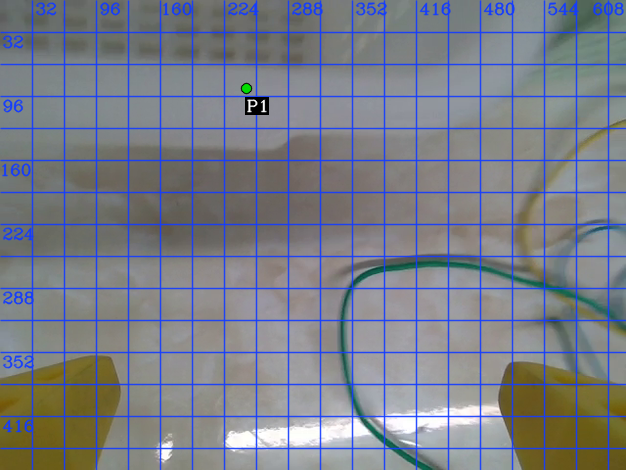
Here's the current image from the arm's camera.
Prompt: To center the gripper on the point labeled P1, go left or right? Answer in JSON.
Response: {"estimate": "left"}

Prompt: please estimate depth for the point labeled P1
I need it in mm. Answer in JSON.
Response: {"estimate_mm": 76}

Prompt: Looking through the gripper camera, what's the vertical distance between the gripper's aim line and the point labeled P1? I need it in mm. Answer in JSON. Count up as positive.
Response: {"up_mm": 65}

